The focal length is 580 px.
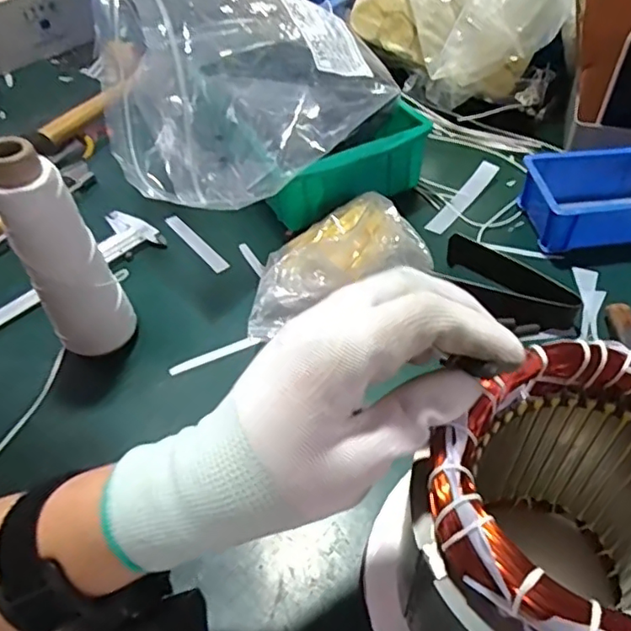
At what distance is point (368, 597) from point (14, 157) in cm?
34.8

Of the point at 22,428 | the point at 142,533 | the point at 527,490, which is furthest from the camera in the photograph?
the point at 22,428

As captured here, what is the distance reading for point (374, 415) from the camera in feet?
0.739

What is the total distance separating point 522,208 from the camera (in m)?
0.610

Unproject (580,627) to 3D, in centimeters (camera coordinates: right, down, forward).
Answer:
(8.8, 10.4, 17.5)

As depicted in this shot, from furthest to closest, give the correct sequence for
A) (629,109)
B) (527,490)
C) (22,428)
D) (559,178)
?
(629,109) → (559,178) → (22,428) → (527,490)

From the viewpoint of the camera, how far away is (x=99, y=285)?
45.5cm

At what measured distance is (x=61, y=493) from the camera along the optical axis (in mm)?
267

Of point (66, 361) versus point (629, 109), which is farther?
point (629, 109)

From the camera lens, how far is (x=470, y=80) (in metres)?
0.667

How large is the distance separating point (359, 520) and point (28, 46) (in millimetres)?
805

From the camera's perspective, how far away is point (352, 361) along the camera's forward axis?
20.9 cm

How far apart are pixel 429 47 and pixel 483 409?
0.598m

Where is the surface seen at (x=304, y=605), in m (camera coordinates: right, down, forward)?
(-0.006, 0.185, 0.359)

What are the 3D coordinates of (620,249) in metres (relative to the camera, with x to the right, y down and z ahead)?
(0.311, -0.067, 0.557)

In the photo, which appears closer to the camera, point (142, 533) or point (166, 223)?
point (142, 533)

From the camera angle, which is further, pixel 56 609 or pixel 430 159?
pixel 430 159

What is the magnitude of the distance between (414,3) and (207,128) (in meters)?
0.298

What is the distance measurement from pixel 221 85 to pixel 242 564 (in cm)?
45.6

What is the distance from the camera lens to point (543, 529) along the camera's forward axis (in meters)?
0.361

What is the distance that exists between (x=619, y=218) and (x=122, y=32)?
49.5cm

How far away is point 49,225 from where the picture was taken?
401mm

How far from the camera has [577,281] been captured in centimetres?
53.6
